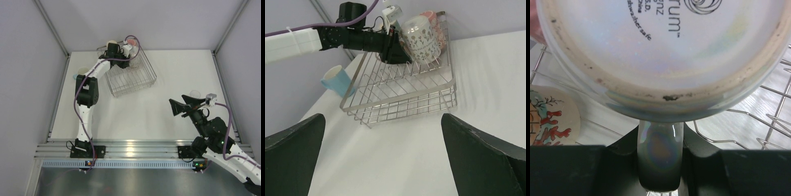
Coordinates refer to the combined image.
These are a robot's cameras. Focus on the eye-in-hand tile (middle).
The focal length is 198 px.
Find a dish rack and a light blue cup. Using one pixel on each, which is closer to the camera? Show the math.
Dish rack: pixel (402, 106), depth ≈ 58.7 cm
Light blue cup: pixel (336, 79), depth ≈ 72.1 cm
Comparison: 58.7 < 72.1
Closer: dish rack
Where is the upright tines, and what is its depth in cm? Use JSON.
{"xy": [392, 76], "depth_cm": 72.7}
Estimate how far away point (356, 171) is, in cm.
48.7
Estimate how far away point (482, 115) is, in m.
0.440
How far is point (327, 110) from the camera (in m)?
0.778
